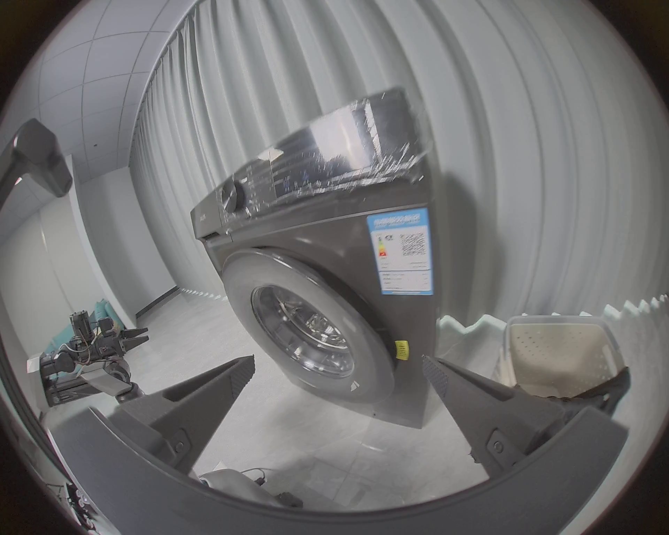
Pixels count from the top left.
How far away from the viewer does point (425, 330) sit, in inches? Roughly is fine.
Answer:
10 in or so.
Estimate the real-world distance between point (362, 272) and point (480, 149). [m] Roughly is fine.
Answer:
They're about 0.64 m apart.
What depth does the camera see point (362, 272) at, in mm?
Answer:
It's 247 mm away.
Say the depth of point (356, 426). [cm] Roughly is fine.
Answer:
54 cm or so.
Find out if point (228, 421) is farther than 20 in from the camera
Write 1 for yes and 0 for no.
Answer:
1
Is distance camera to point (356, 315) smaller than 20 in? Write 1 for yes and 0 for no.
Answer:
1
